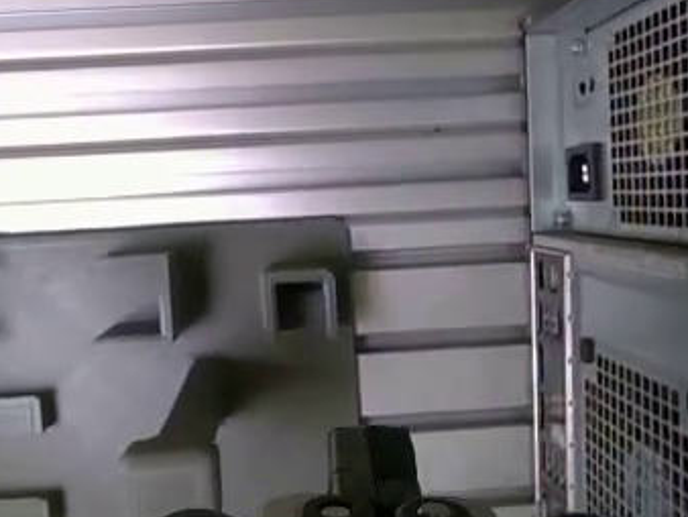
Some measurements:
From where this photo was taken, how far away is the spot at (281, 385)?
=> Estimated at 37 cm.
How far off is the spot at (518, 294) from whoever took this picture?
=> About 38 cm.
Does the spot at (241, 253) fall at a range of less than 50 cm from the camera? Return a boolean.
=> True
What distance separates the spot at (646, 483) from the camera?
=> It's 27 cm away.
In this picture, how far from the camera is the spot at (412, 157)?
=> 38 cm.
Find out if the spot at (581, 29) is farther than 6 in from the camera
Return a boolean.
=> True
